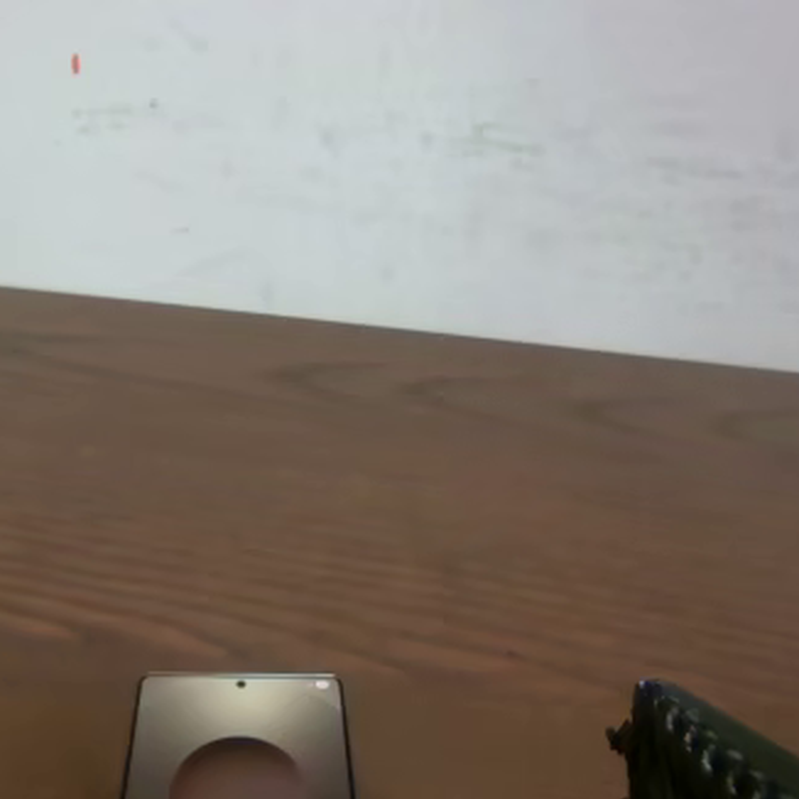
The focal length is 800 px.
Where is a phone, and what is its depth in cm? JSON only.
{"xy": [234, 773], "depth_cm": 27.5}
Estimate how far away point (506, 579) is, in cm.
37.3
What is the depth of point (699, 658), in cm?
33.9
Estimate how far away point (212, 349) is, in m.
0.554
